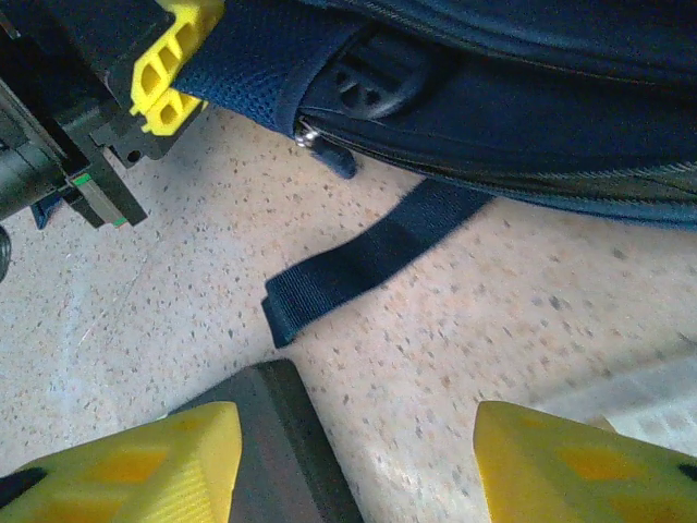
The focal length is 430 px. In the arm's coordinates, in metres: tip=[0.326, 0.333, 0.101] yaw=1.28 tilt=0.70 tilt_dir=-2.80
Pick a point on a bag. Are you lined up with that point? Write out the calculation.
Bag: pixel (552, 128)
Going straight down, the gripper lands at: (454, 368)
Error right in the image ≈ 0.041 m
Error up in the image ≈ 0.073 m
Image right, in the arm's axes = (cos(yaw), sin(yaw)) = (cos(1.28), sin(1.28)) = (0.287, 0.958)
Image up, in the arm's axes = (-sin(yaw), cos(yaw)) = (-0.958, 0.287)
Move = error right · image right + error up · image up = 0.041 · (0.287, 0.958) + 0.073 · (-0.958, 0.287) = (-0.058, 0.060) m
Target = tip + move = (0.326, 0.333) + (-0.058, 0.060) = (0.268, 0.393) m
Distance to move = √((-0.058)² + 0.060²) = 0.083 m
Lined up (within 0.02 m)? 0.083 ≥ 0.02, so no
